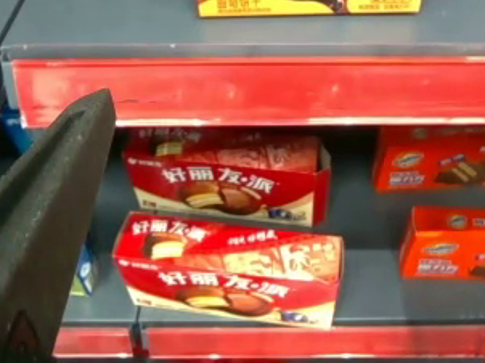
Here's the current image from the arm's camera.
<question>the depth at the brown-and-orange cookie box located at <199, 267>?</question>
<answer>50.1 cm, roughly.</answer>
